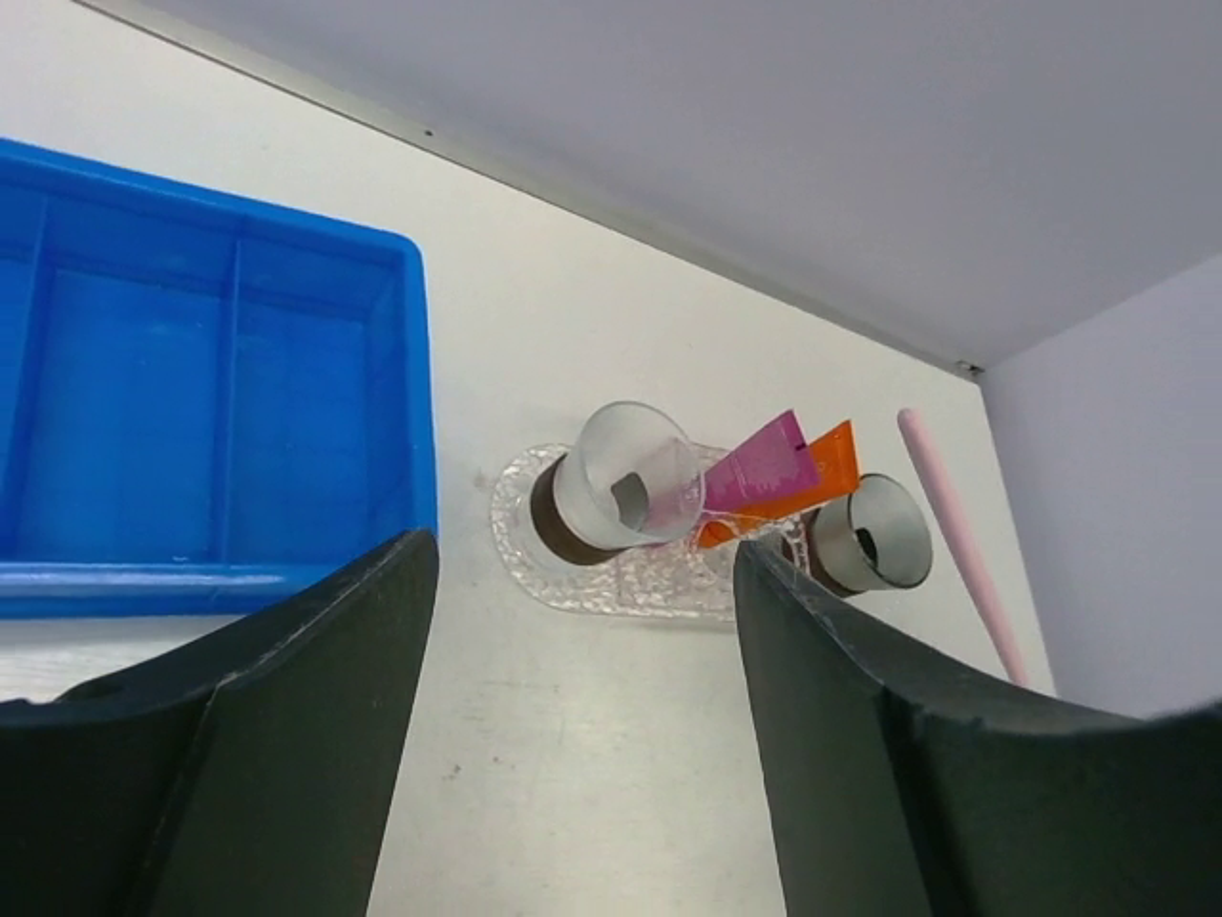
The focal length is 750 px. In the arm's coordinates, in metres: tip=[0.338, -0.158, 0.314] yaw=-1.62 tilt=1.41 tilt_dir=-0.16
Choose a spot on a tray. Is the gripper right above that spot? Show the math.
Tray: pixel (631, 583)
Where the gripper would land: (268, 734)
Offset right in the picture ≈ 0.210 m
Offset up in the picture ≈ 0.118 m
Picture right, in the arm's axes = (cos(yaw), sin(yaw)) = (cos(-1.62), sin(-1.62)) = (-0.049, -0.999)
Picture up, in the arm's axes = (-sin(yaw), cos(yaw)) = (0.999, -0.049)
Move = offset right × picture right + offset up × picture up = 0.210 × (-0.049, -0.999) + 0.118 × (0.999, -0.049) = (0.108, -0.216) m
Target = tip + move = (0.338, -0.158) + (0.108, -0.216) = (0.446, -0.374) m
Distance to move = √(0.108² + (-0.216)²) = 0.241 m
Lined up (within 0.02 m)? 0.241 ≥ 0.02, so no
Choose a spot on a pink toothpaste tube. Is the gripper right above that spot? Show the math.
Pink toothpaste tube: pixel (764, 459)
Where the gripper would land: (268, 734)
Offset right in the picture ≈ 0.214 m
Offset up in the picture ≈ 0.158 m
Picture right, in the arm's axes = (cos(yaw), sin(yaw)) = (cos(-1.62), sin(-1.62)) = (-0.049, -0.999)
Picture up, in the arm's axes = (-sin(yaw), cos(yaw)) = (0.999, -0.049)
Move = offset right × picture right + offset up × picture up = 0.214 × (-0.049, -0.999) + 0.158 × (0.999, -0.049) = (0.147, -0.222) m
Target = tip + move = (0.338, -0.158) + (0.147, -0.222) = (0.485, -0.380) m
Distance to move = √(0.147² + (-0.222)²) = 0.266 m
Lined up (within 0.02 m)? 0.266 ≥ 0.02, so no
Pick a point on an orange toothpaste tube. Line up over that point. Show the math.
Orange toothpaste tube: pixel (818, 474)
Where the gripper would land: (268, 734)
Offset right in the picture ≈ 0.226 m
Offset up in the picture ≈ 0.139 m
Picture right, in the arm's axes = (cos(yaw), sin(yaw)) = (cos(-1.62), sin(-1.62)) = (-0.049, -0.999)
Picture up, in the arm's axes = (-sin(yaw), cos(yaw)) = (0.999, -0.049)
Move = offset right × picture right + offset up × picture up = 0.226 × (-0.049, -0.999) + 0.139 × (0.999, -0.049) = (0.128, -0.233) m
Target = tip + move = (0.338, -0.158) + (0.128, -0.233) = (0.466, -0.391) m
Distance to move = √(0.128² + (-0.233)²) = 0.266 m
Already lined up (within 0.02 m)? 0.266 ≥ 0.02, so no
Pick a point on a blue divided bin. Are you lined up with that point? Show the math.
Blue divided bin: pixel (189, 365)
Where the gripper would land: (268, 734)
Offset right in the picture ≈ -0.082 m
Offset up in the picture ≈ 0.184 m
Picture right, in the arm's axes = (cos(yaw), sin(yaw)) = (cos(-1.62), sin(-1.62)) = (-0.049, -0.999)
Picture up, in the arm's axes = (-sin(yaw), cos(yaw)) = (0.999, -0.049)
Move = offset right × picture right + offset up × picture up = -0.082 × (-0.049, -0.999) + 0.184 × (0.999, -0.049) = (0.188, 0.073) m
Target = tip + move = (0.338, -0.158) + (0.188, 0.073) = (0.526, -0.085) m
Distance to move = √(0.188² + 0.073²) = 0.202 m
Lined up (within 0.02 m)? 0.202 ≥ 0.02, so no
